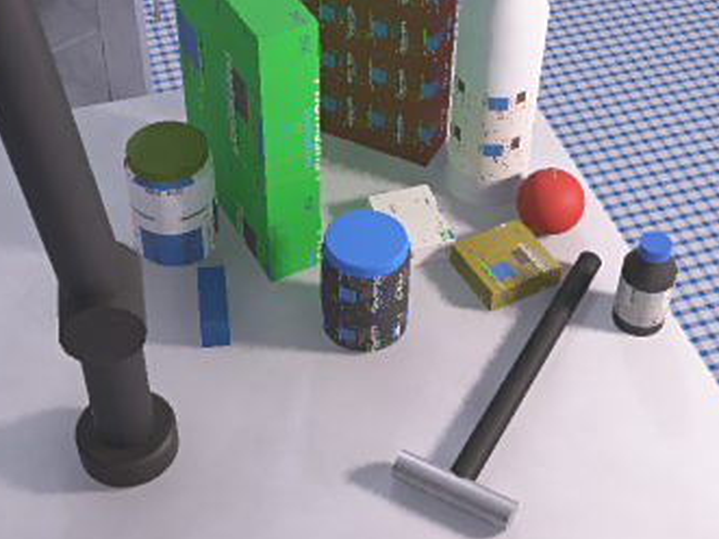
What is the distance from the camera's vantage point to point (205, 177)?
4.071 ft

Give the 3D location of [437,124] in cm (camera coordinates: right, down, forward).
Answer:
(8.7, -16.1, 140.3)

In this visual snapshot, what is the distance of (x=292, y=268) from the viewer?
1.29m

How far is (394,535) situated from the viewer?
1093 millimetres

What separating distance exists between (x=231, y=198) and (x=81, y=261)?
396mm

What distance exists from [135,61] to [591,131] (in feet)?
3.29

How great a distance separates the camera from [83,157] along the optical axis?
892mm

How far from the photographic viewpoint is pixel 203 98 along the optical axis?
1.29 metres

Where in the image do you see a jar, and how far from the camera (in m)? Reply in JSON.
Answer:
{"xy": [172, 194], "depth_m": 1.228}

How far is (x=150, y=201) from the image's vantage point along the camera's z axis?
1.24m

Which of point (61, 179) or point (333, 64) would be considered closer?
point (61, 179)

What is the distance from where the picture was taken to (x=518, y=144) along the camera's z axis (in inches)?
51.95

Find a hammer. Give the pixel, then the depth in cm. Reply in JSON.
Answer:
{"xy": [498, 414], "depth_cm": 115.1}

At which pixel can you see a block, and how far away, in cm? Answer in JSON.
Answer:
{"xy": [213, 307], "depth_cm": 123.0}

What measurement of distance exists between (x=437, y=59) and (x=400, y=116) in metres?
0.09

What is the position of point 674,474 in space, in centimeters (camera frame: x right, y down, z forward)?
(28.0, 18.2, 113.9)

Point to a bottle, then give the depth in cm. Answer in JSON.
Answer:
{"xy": [496, 77], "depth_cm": 124.7}

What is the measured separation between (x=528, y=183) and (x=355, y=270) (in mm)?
262

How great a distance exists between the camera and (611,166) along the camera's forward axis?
2.65m
